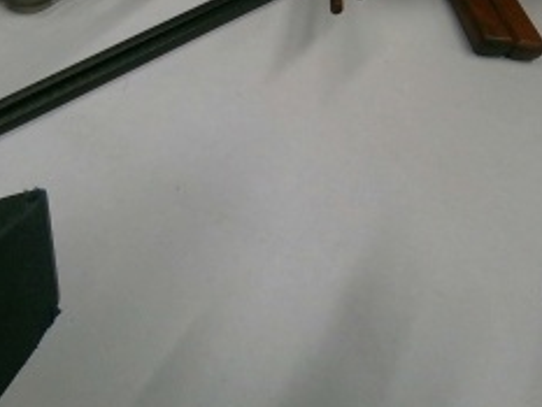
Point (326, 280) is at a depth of 156 mm.
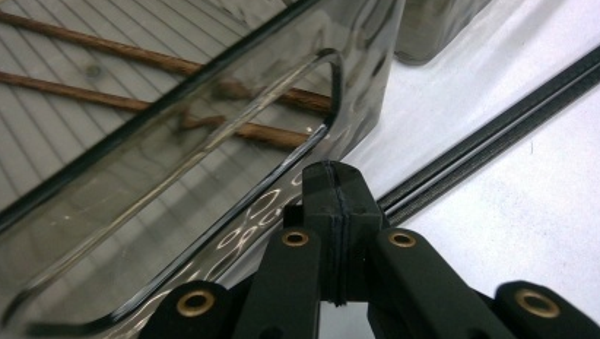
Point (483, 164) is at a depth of 124 mm.
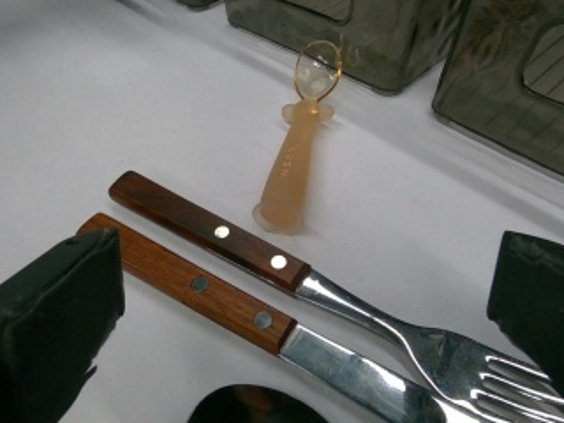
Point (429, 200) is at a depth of 171 mm.
